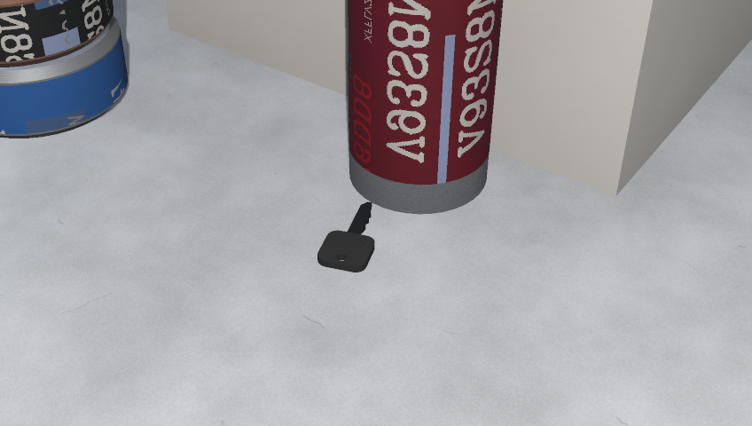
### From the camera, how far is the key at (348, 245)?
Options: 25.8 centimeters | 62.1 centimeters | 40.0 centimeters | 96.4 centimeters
40.0 centimeters

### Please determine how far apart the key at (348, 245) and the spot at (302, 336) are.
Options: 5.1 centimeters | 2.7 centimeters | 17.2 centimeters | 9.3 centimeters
5.1 centimeters

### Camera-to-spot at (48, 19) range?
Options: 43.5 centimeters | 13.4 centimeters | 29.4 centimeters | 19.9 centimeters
43.5 centimeters

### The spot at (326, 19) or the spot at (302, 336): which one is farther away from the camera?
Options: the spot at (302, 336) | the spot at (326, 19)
the spot at (326, 19)

